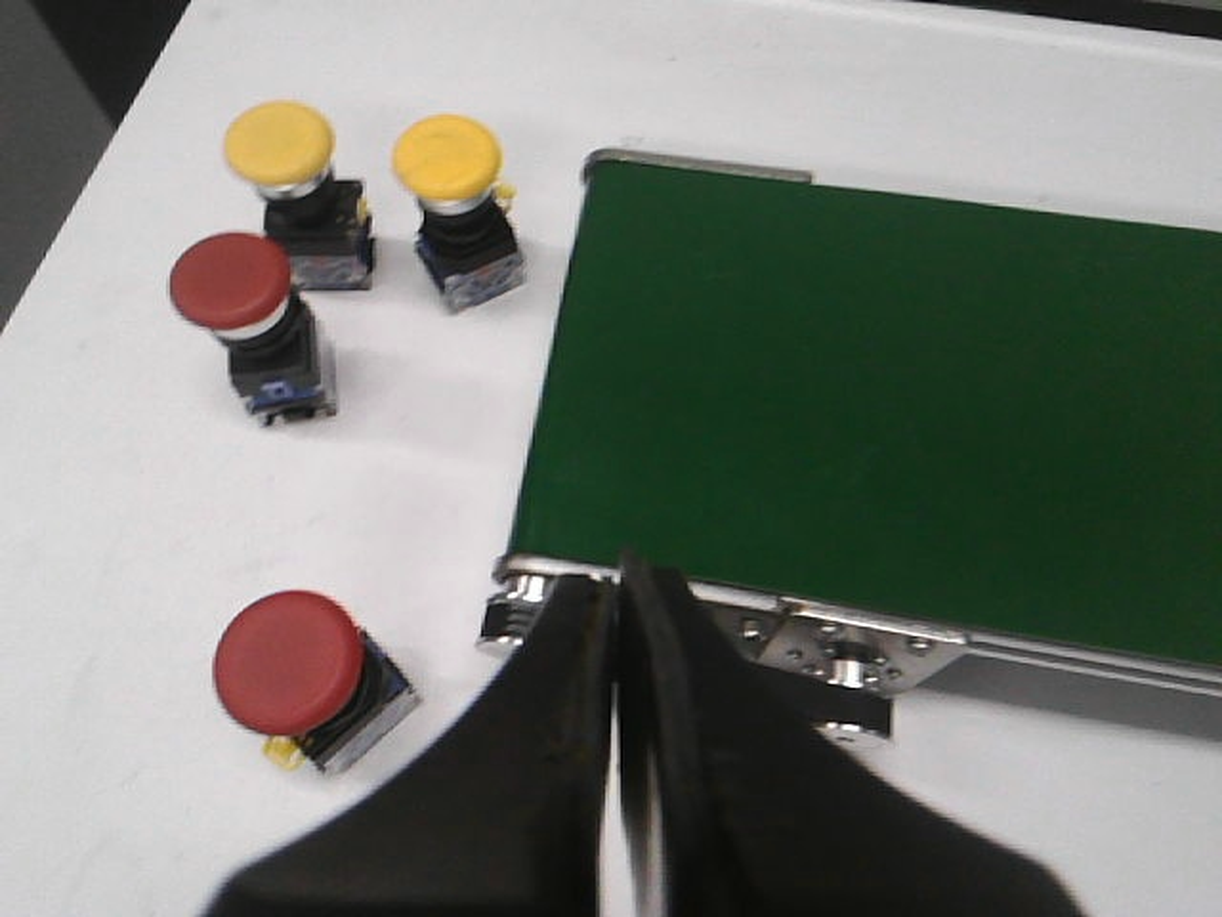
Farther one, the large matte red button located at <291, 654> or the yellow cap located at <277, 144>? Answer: The yellow cap is more distant.
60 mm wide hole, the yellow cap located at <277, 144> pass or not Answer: Yes
